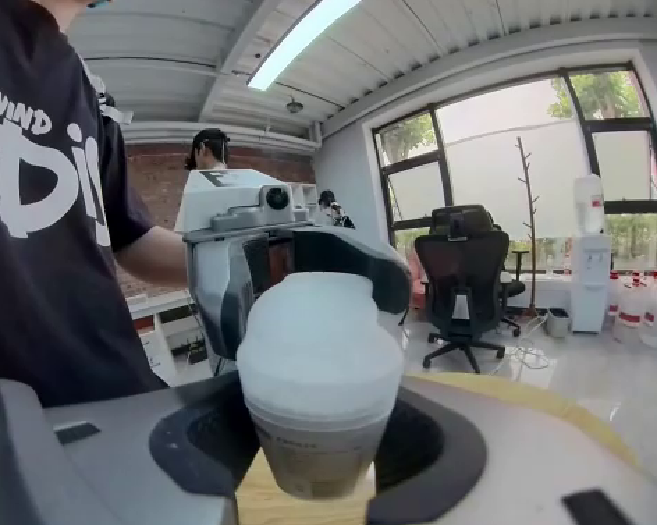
How far is pixel (454, 262) to pixel (152, 362)?
[a] 12.9 feet
[b] 8.0 feet
[c] 5.0 feet
Answer:
[b]
How distant is pixel (190, 389) from pixel (169, 314)?
[a] 4.3 feet
[b] 8.3 feet
Answer:
[b]
What's the depth to pixel (454, 262)?
[a] 3.7 feet
[b] 6.5 feet
[c] 2.1 feet
Answer:
[a]
What's the depth to pixel (325, 131)?
[a] 5.1 feet
[b] 10.6 feet
[c] 21.8 feet
Answer:
[b]
Which of these two is further from the camera: pixel (152, 362), pixel (190, 389)?
[a] pixel (190, 389)
[b] pixel (152, 362)
Answer:
[b]
